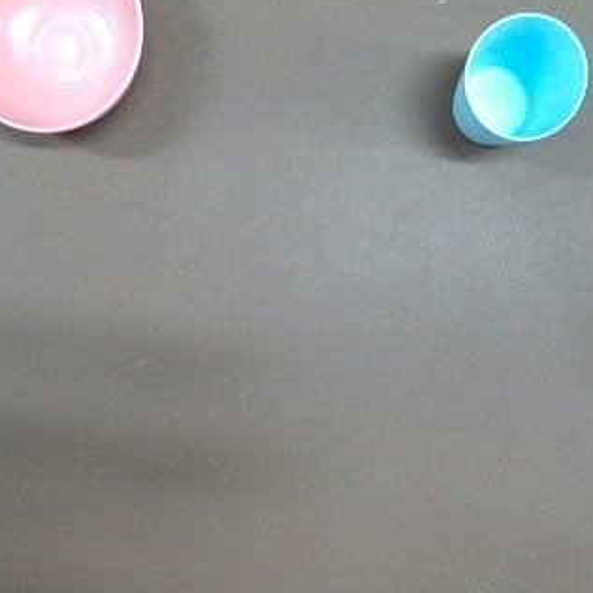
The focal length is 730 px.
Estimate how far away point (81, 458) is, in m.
0.571
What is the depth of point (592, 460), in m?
0.571
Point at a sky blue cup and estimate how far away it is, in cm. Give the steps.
Location: (524, 80)
Endpoints: (521, 14), (521, 142)
Size in pixels = 142 - 14 = 128 px
Real size ~ 8.5 cm
Distance from the camera = focal length * real size / size in pixels = 730 * 8.5 / 128 = 48.5 cm
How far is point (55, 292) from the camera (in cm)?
55.1
